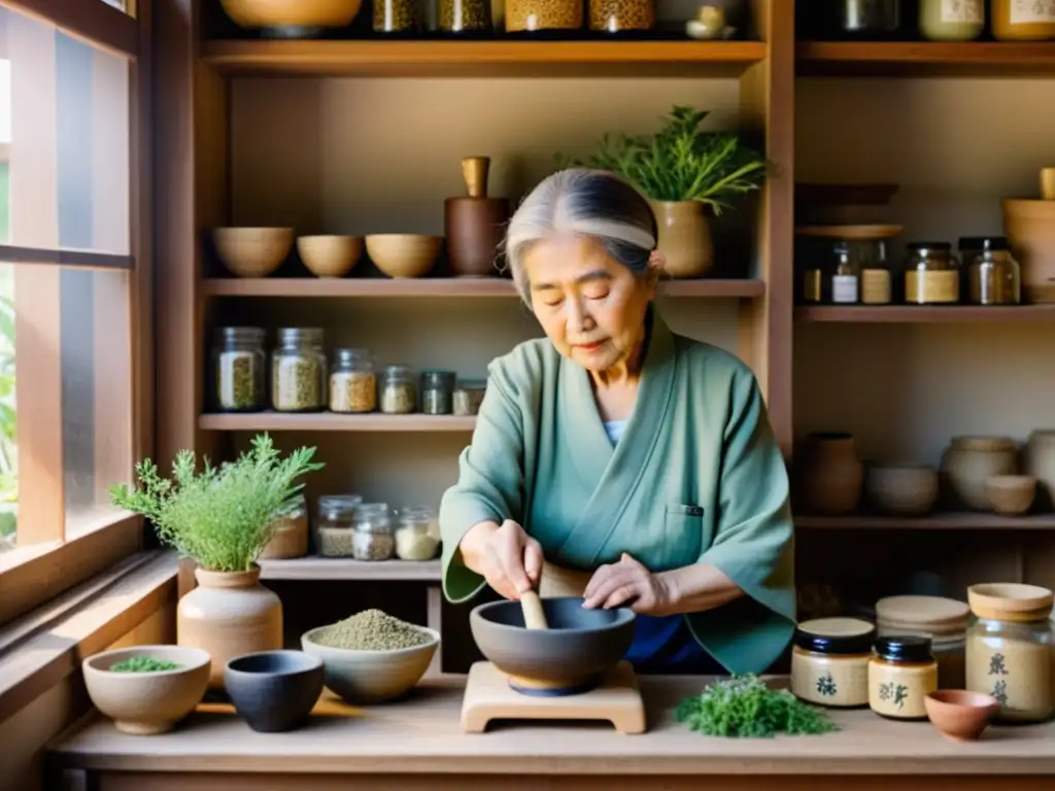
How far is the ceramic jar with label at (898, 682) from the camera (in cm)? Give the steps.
Edge pixels: (903, 634), (903, 719)
True span ≈ 12.4 cm
Span in pixels = 719 − 634 = 85 px
Focal length ≈ 1460 px
Distance = focal length × true span / span in pixels = 1460 × 12.4 / 85 = 213.0 cm
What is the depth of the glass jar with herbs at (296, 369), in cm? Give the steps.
Edge pixels: (299, 327), (299, 412)
True span ≈ 19.5 cm
Span in pixels = 412 − 327 = 85 px
Distance = focal length × true span / span in pixels = 1460 × 19.5 / 85 = 334.9 cm
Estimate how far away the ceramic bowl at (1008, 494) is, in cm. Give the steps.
Edge pixels: (986, 494), (1036, 494)
True span ≈ 11.7 cm
Span in pixels = 1036 − 986 = 50 px
Distance = focal length × true span / span in pixels = 1460 × 11.7 / 50 = 341.6 cm
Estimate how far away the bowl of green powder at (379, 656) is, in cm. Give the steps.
Edge pixels: (301, 648), (439, 648)
True span ≈ 20.9 cm
Span in pixels = 439 − 301 = 138 px
Distance = focal length × true span / span in pixels = 1460 × 20.9 / 138 = 221.1 cm
